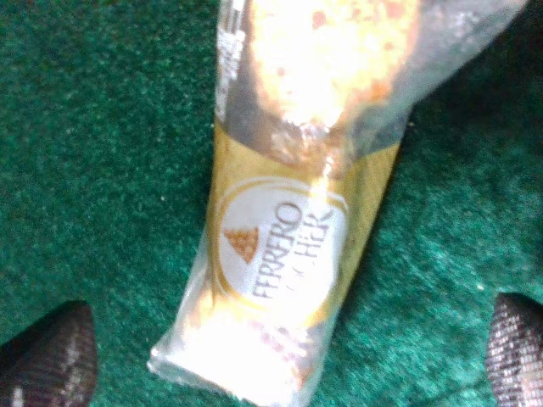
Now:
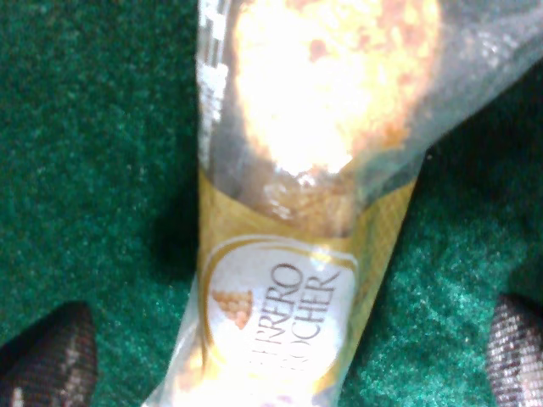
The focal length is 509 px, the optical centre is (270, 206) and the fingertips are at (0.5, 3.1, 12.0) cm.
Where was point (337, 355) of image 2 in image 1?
[328, 292]
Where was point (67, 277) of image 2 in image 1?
[86, 232]
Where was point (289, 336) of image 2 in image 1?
[289, 270]
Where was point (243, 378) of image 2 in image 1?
[247, 309]
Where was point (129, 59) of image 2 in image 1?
[155, 32]
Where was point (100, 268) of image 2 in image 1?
[117, 223]
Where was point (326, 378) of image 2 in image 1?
[319, 313]
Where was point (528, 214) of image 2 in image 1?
[495, 177]
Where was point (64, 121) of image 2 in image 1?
[93, 86]
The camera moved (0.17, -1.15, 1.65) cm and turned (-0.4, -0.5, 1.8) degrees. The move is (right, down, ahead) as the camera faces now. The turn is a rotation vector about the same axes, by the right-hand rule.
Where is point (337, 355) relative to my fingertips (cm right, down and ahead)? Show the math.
Same point in image 1: (328, 292)
Lens distortion: small
With the camera's turn undone = (328, 292) rotated by (0.4, 0.5, -1.8) degrees = (335, 287)
Parallax in y = 287 − 355 = -68 px
Pixels from centre = 287 − 206 = 81 px
Depth = (focal length × move down − pixels from centre × move ahead) ÷ parallax = (509 × (-1.15) − 81 × 1.65) ÷ (-68) = (-585.35 − 133.65) ÷ (-68) = -719 ÷ (-68) = 10.6 cm
Right of the camera = (x − centre x) × depth ÷ focal length = (337 − 270) × 10.6 ÷ 509 = 1.4 cm
Down from the camera = (y − centre y) × depth ÷ focal length = (355 − 206) × 10.6 ÷ 509 = 3.1 cm
From the fingertips = (right, down, depth) − fingertips = (1.4, 3.1, 10.6) − (0.5, 3.1, 12.0) = (0.9, 0.0, -1.4) cm
Would the fingertips close on that exact spot? yes
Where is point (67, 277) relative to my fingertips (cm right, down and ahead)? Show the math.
Same point in image 1: (86, 232)
Lens distortion: small
With the camera's turn undone = (86, 232) rotated by (0.4, 0.5, -1.8) degrees = (92, 234)
Parallax in y = 234 − 277 = -43 px
Pixels from centre = 234 − 206 = 28 px
Depth = (focal length × move down − pixels from centre × move ahead) ÷ parallax = (509 × (-1.15) − 28 × 1.65) ÷ (-43) = (-585.35 − 46.2) ÷ (-43) = -631.55 ÷ (-43) = 14.7 cm
Right of the camera = (x − centre x) × depth ÷ focal length = (67 − 270) × 14.7 ÷ 509 = -5.9 cm
Down from the camera = (y − centre y) × depth ÷ focal length = (277 − 206) × 14.7 ÷ 509 = 2.1 cm
From the fingertips = (right, down, depth) − fingertips = (-5.9, 2.1, 14.7) − (0.5, 3.1, 12.0) = (-6.4, -1.0, 2.7) cm
Would the fingertips close on that exact spot? no
